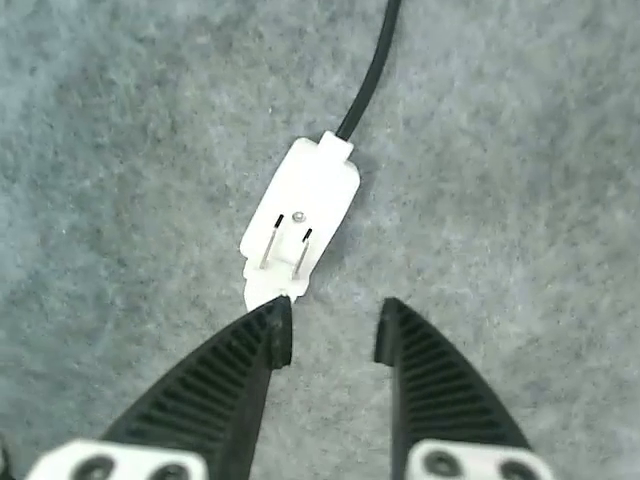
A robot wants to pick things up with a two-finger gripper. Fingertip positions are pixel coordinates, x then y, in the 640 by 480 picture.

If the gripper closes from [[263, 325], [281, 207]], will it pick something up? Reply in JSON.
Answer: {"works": false, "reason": "finger_hits_object"}

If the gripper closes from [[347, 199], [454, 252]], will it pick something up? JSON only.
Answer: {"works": false, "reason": "finger_hits_object"}

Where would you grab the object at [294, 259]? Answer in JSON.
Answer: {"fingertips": [[236, 185], [355, 240]]}

